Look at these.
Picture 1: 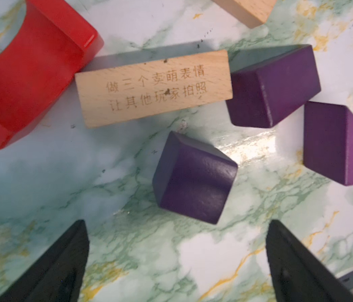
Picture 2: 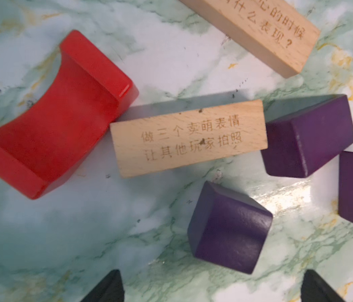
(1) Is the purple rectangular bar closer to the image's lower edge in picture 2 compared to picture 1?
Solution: yes
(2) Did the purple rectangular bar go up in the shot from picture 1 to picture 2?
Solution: no
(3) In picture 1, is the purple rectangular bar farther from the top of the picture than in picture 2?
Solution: no
